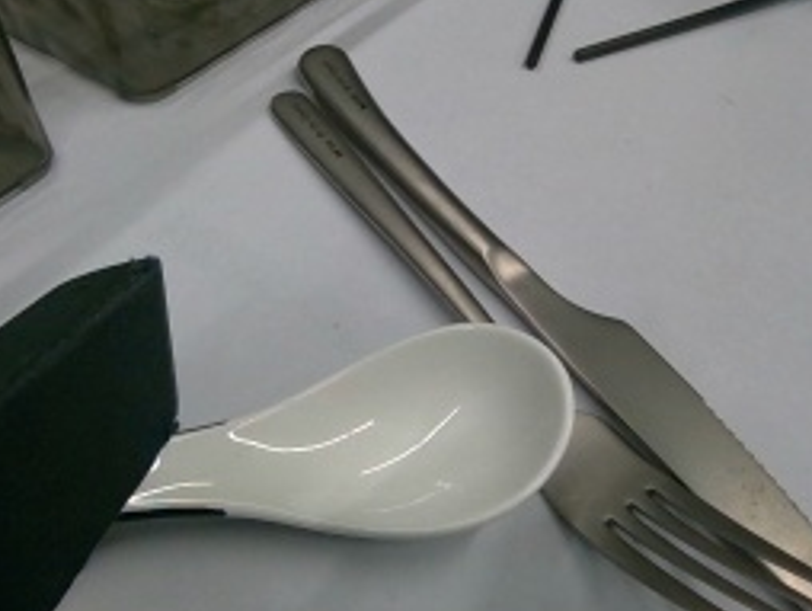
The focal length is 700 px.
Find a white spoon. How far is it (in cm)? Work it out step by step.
Pixel: (417, 443)
Endpoints: (322, 385), (384, 536)
Apparent size = sqrt((384 - 322)**2 + (536 - 385)**2) = 163 px
True size ~ 3.3 cm
Distance from the camera = focal length * true size / apparent size = 700 * 3.3 / 163 = 14.2 cm
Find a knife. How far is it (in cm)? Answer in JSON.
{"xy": [628, 375], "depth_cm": 16.3}
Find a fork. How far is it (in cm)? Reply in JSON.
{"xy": [634, 510], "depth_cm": 14.1}
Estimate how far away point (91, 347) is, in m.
0.069
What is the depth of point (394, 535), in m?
0.126
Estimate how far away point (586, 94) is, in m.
0.244
